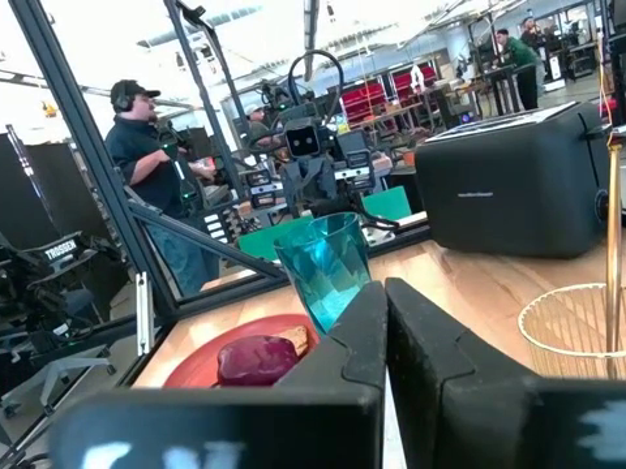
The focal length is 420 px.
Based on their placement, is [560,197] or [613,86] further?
[613,86]

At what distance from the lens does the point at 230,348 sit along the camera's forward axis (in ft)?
1.411

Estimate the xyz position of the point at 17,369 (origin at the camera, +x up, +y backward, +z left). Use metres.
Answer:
(-0.964, -3.109, 2.104)

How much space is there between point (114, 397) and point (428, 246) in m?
0.734

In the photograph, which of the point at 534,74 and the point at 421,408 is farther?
the point at 534,74

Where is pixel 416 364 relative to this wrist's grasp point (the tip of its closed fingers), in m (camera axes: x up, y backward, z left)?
(-0.005, 0.035, -0.002)

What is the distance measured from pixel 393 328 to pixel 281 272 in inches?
28.15

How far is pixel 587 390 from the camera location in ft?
0.112

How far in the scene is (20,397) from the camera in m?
3.115

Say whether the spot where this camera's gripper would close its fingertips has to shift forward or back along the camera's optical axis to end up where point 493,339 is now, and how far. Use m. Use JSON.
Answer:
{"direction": "forward", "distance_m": 0.305}

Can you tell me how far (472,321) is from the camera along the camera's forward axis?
45.8 centimetres

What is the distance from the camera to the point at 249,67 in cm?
486.7

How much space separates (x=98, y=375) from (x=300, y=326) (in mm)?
3155

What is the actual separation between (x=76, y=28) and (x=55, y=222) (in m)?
1.949

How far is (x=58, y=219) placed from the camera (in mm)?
3772

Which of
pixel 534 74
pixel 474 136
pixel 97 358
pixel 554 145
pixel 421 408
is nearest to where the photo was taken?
pixel 421 408

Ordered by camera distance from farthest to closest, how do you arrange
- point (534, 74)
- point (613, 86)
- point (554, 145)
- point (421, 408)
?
point (534, 74) > point (613, 86) > point (554, 145) > point (421, 408)

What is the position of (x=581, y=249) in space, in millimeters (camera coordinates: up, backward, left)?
(-18, -499, -330)

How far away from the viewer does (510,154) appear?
0.504 meters

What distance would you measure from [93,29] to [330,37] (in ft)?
8.151

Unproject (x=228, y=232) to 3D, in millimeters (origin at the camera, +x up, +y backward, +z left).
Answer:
(12, -2362, 460)

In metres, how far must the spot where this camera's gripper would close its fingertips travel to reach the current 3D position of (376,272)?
0.606

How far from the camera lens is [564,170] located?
47.8 centimetres

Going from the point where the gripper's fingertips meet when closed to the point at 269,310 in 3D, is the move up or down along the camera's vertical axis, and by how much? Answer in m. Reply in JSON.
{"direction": "down", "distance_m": 0.110}

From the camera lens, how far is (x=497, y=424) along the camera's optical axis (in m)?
0.045

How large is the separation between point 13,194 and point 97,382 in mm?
1661

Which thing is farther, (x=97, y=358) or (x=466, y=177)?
(x=97, y=358)
